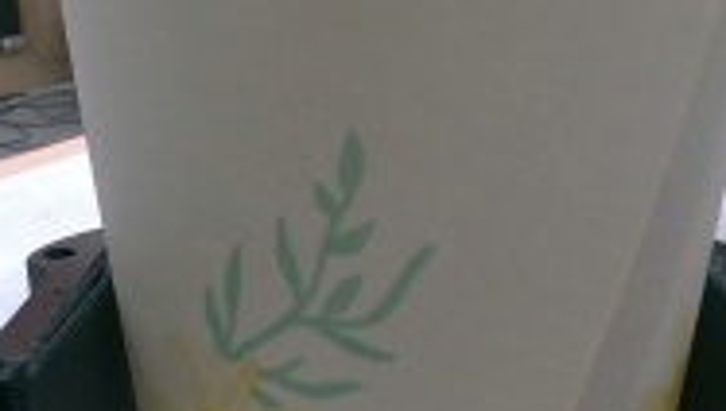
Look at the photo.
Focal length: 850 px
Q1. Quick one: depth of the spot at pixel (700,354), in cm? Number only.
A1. 9.1

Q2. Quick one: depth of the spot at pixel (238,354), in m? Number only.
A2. 0.071

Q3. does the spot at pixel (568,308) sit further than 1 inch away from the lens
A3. yes

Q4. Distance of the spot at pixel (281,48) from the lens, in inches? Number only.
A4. 2.4

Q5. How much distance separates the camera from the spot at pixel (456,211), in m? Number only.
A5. 0.064

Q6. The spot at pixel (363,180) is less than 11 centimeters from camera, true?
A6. yes

